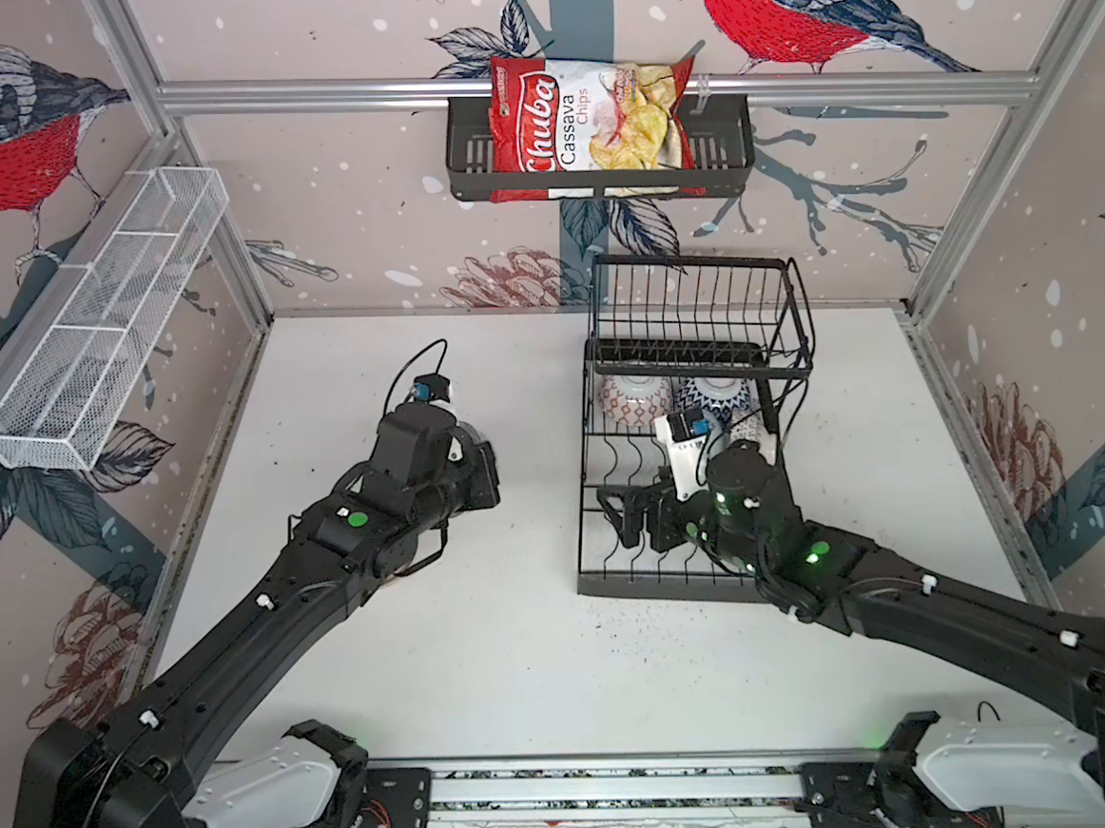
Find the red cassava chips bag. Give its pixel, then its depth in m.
(546, 116), 0.883 m
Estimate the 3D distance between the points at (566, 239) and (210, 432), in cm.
66.5
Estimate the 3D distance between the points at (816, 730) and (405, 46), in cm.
99.7
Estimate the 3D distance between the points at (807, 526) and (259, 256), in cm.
97.5
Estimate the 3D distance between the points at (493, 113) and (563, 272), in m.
0.380
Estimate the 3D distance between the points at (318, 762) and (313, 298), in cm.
82.5
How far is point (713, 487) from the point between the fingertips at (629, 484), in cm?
20.6
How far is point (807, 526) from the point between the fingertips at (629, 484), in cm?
22.4
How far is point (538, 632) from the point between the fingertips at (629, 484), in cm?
23.0
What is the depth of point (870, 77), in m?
0.948
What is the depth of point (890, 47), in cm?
92.9
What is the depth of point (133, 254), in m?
0.868
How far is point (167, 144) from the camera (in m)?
0.963
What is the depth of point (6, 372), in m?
0.676
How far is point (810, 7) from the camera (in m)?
0.896
